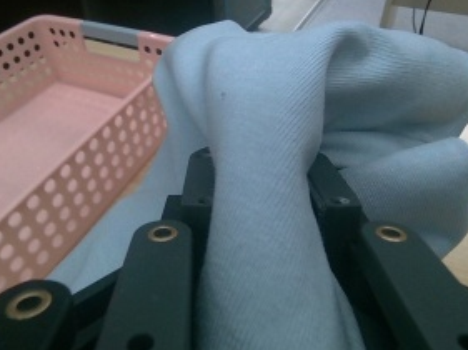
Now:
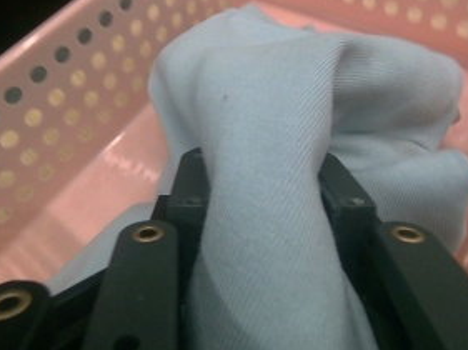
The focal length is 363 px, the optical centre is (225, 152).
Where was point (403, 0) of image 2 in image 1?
[124, 76]
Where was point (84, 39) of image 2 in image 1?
out of view
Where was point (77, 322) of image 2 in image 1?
on the gripper
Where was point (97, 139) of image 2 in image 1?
out of view
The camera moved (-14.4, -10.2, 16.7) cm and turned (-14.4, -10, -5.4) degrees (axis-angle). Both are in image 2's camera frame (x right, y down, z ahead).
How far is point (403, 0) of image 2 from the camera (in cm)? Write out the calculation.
In image 1: (124, 76)
Lens distortion: small
Corrected for the turn = (124, 76) rotated by (14.4, 10, 5.4) degrees = (196, -30)
Disparity in x = 196 − 403 = -207 px
Pixels from centre = 196 − 225 = -29 px
Depth = (focal length × move right − pixels from centre × move ahead) / disparity = (363 × (-14.4) − (-29) × 16.7) / (-207) = (-5227.2 − (-484.3)) / (-207) = -4742.9 / (-207) = 22.9 cm
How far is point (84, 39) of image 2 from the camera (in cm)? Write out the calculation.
In image 1: out of view, so can't triangulate
Depth ≈ 18.2 cm
